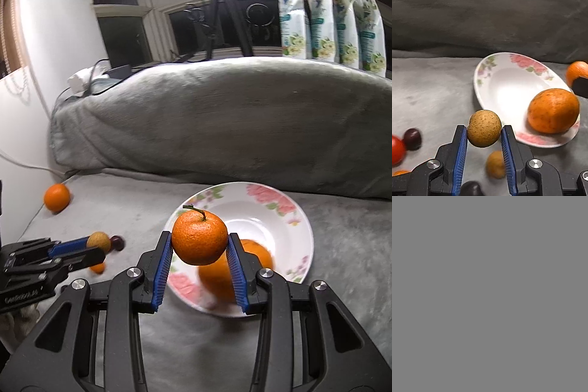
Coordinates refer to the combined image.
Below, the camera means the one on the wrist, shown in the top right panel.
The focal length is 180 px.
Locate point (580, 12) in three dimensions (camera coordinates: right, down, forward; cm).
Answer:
(20.1, -18.3, 31.8)

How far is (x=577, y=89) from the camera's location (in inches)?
6.02

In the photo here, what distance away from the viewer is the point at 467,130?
0.121 m

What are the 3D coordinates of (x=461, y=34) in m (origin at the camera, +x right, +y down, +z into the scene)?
(-0.045, -0.100, 0.263)

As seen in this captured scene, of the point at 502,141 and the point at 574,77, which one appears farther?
the point at 574,77

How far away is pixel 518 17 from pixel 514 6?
0.024 m

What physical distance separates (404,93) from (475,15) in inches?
5.95

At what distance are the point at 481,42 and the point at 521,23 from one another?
80 mm

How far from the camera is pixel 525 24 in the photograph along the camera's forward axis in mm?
295

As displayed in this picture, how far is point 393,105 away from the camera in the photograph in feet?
0.643

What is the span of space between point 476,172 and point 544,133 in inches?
4.21

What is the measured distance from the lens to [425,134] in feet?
0.623

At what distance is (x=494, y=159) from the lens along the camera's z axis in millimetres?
178

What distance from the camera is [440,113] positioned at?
216 mm

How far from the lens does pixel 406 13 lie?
0.201 metres

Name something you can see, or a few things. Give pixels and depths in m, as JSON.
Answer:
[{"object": "dark purple grape", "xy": [412, 138], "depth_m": 0.164}, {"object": "longan", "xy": [484, 128], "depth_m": 0.116}]

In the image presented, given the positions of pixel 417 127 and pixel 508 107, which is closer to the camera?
pixel 417 127
